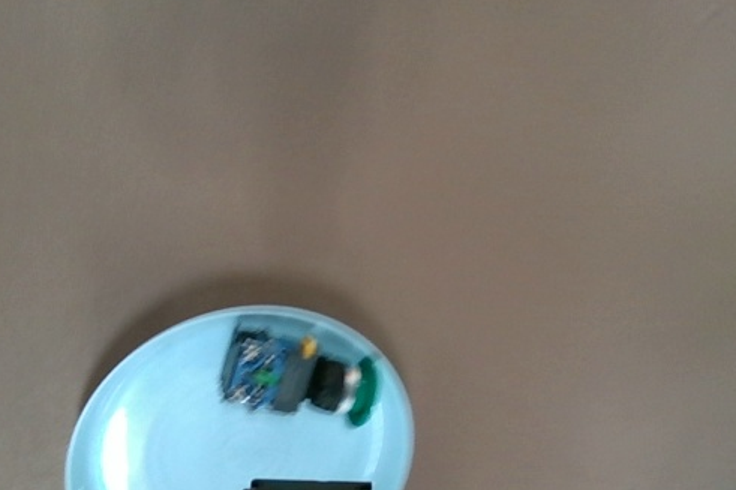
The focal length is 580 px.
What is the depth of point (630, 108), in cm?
32.5
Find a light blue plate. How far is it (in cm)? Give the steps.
Location: (162, 453)
Edge pixels: (67, 482), (400, 383)
Size in pixels = √((400 - 67)² + (482 - 383)²) = 347 px
Actual size ≈ 17.9 cm
Distance from the camera = focal length × actual size / size in pixels = 580 × 17.9 / 347 = 29.9 cm
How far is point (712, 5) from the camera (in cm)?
31.8
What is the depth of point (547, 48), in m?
0.300
